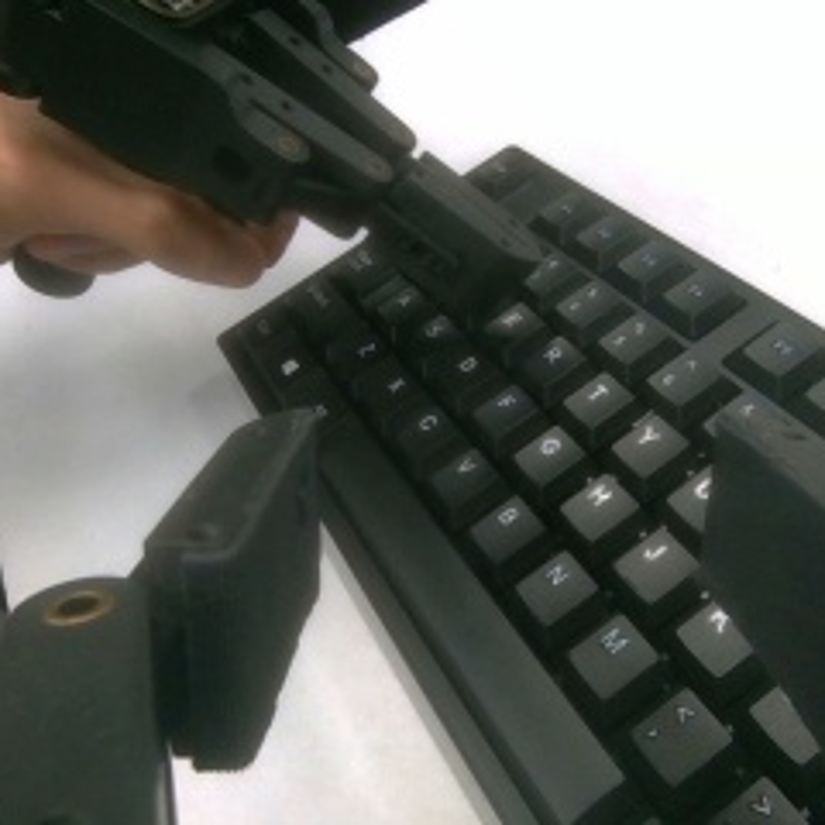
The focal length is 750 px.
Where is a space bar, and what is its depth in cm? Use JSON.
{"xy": [562, 764], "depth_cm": 13.9}
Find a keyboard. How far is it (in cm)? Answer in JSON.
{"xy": [520, 424], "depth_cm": 18.9}
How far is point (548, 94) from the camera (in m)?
0.322
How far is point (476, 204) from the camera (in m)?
0.191
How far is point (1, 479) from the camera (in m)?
0.261
